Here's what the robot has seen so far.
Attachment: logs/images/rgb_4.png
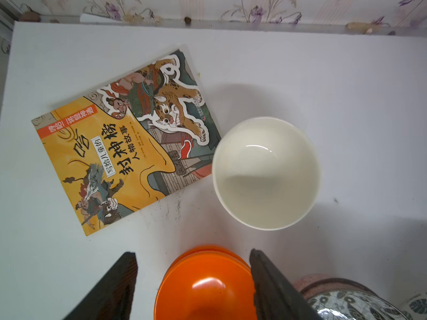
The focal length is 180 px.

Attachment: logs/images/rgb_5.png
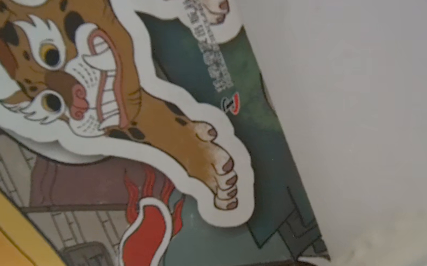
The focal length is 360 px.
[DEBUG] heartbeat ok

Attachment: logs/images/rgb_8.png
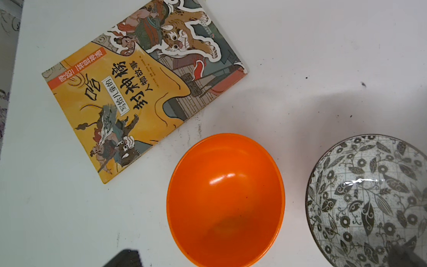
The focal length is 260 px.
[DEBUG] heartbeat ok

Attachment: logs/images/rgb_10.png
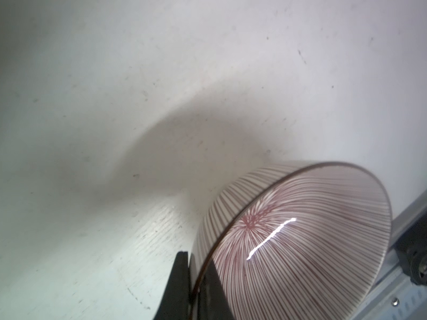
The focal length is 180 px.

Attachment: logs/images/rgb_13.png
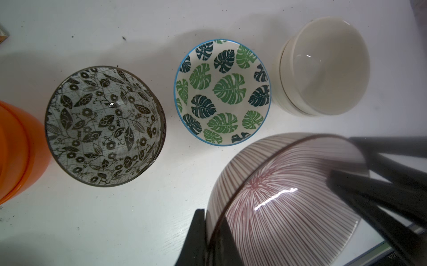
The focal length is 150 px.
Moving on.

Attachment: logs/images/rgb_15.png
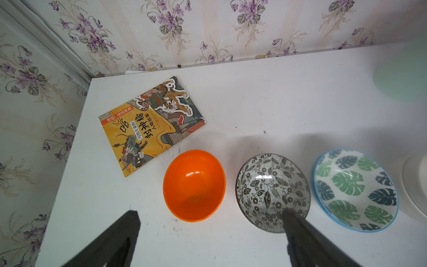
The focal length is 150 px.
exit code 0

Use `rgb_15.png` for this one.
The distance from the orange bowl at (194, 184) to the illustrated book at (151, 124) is 190 mm.
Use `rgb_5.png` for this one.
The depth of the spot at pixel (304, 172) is 117 mm.
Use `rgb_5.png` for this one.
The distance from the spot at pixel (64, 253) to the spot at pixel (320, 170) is 85 mm.
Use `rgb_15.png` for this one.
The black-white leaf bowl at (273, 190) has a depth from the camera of 292 mm.
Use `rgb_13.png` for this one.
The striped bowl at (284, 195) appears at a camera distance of 133 mm.
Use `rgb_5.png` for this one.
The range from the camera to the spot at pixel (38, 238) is 121 mm.
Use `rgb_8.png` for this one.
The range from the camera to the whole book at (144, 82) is 375 mm.
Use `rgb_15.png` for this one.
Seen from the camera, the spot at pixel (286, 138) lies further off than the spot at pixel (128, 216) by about 271 mm.
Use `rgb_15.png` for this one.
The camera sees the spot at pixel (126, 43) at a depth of 438 mm.
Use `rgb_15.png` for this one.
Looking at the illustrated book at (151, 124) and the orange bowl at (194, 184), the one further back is the illustrated book.
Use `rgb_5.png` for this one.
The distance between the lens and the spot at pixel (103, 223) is 118 mm.
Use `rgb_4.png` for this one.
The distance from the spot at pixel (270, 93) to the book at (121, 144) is 227 mm.
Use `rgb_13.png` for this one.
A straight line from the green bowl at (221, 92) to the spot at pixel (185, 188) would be 152 mm long.
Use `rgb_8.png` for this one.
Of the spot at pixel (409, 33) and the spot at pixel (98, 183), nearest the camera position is the spot at pixel (409, 33).
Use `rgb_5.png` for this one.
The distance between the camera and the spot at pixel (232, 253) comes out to 114 mm.
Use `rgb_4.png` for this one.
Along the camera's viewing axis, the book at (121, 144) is 243 mm out.
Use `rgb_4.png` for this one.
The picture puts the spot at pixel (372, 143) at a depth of 274 mm.
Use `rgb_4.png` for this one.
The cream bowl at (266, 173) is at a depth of 263 mm.
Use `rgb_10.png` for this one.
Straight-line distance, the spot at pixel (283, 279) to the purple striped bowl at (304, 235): 32 mm.
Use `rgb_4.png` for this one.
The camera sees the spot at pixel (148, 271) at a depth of 243 mm.
